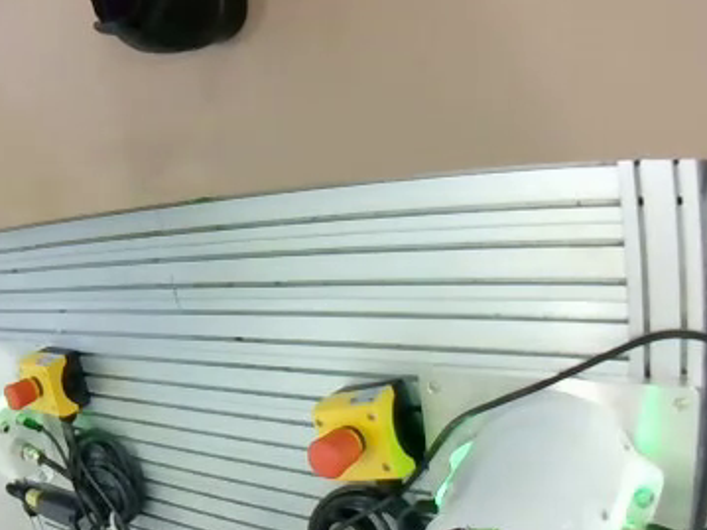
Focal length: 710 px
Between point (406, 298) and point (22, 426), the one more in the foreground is point (406, 298).
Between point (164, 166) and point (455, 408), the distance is 32.2 centimetres.
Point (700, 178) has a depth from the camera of 47.8 centimetres.
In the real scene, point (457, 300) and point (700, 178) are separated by 22.5 centimetres, point to point.
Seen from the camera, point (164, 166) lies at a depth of 53.9 centimetres.
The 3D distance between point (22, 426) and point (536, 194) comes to 78.4 centimetres.
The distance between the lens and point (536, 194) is 54.1 centimetres.
